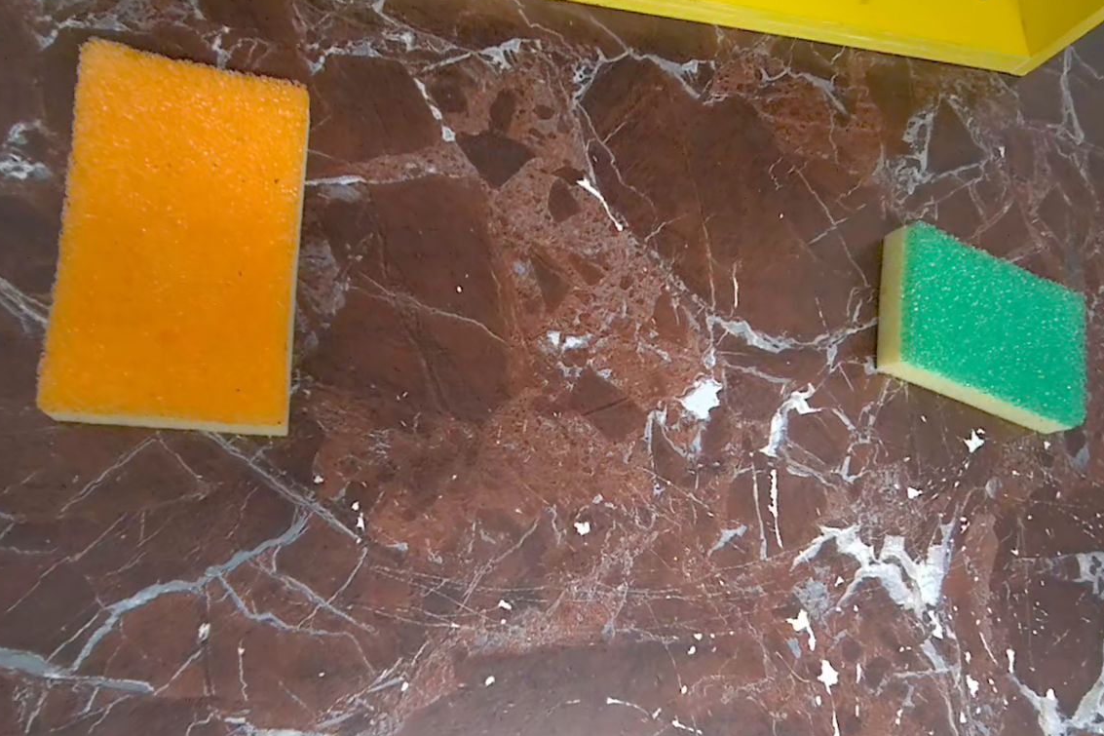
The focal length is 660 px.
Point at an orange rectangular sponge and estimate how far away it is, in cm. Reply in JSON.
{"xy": [186, 174], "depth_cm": 21.6}
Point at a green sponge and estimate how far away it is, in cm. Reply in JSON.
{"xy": [978, 325], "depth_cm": 31.7}
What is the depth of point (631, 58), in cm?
30.3
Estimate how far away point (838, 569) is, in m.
0.29
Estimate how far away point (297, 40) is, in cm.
25.5
